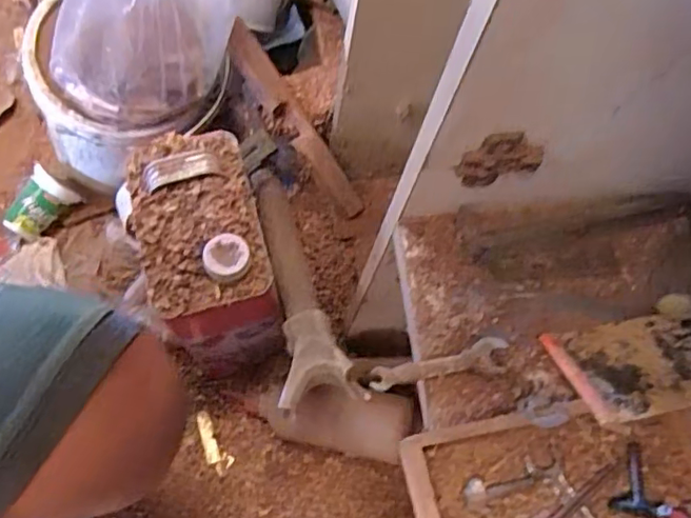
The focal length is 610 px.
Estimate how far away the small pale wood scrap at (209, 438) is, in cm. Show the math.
Opposite edges: (200, 410), (216, 467)
True size parallel to the image plane ≈ 6.8 cm
Size in the image = √((216 − 200)² + (467 − 410)²) = 59 px
Depth = focal length × true size ÷ size in the image = 610 × 6.8 ÷ 59 = 70.3 cm
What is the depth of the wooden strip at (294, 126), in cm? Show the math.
Opposite edges: (231, 34), (355, 217)
True size parallel to the image plane ≈ 22.5 cm
Size in the image = √((355 − 231)² + (217 − 34)²) = 221 px
Depth = focal length × true size ÷ size in the image = 610 × 22.5 ÷ 221 = 62.1 cm
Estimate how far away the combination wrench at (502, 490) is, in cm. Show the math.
Opposite edges: (463, 499), (556, 462)
True size parallel to the image plane ≈ 5.5 cm
Size in the image = √((556 − 463)² + (499 − 462)²) = 100 px
Depth = focal length × true size ÷ size in the image = 610 × 5.5 ÷ 100 = 33.5 cm
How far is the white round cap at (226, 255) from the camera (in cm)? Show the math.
Opposite edges: (226, 232), (226, 282)
True size parallel to the image plane ≈ 4.2 cm
Size in the image = 282 − 232 = 50 px
Depth = focal length × true size ÷ size in the image = 610 × 4.2 ÷ 50 = 51.2 cm
